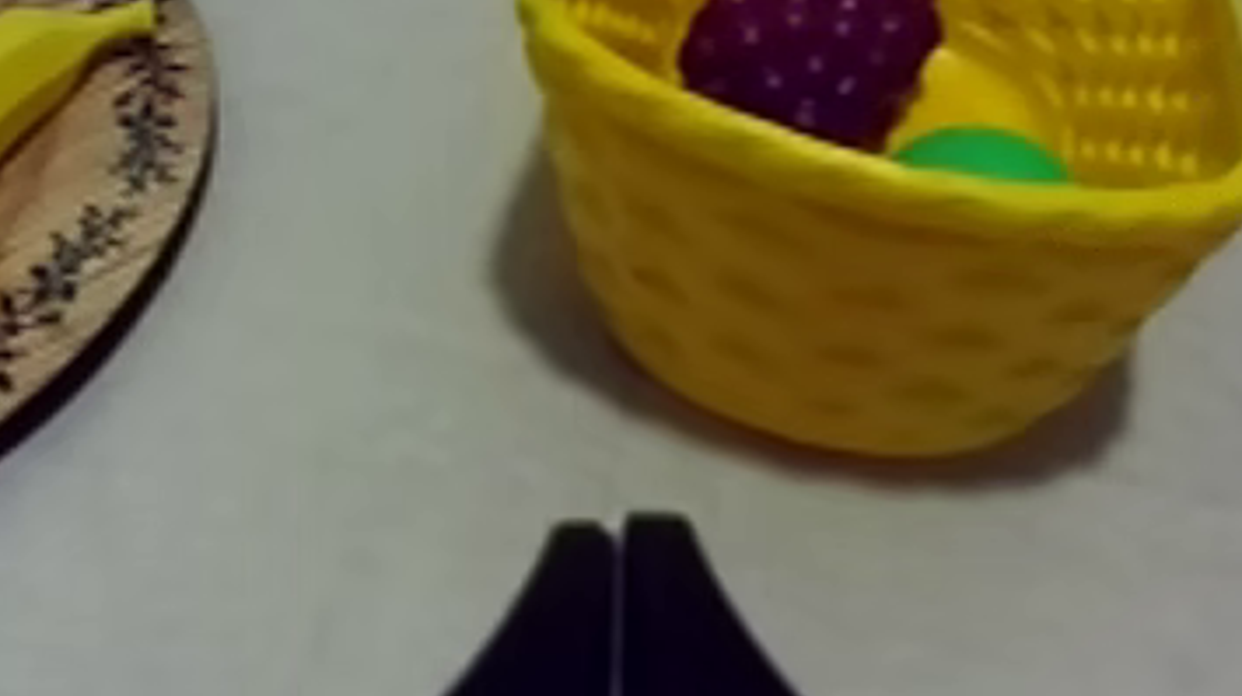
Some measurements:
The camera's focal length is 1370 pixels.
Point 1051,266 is 8.8 centimeters above the table.
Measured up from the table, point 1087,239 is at 9.7 centimeters.
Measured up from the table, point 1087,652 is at 0.0 centimeters.
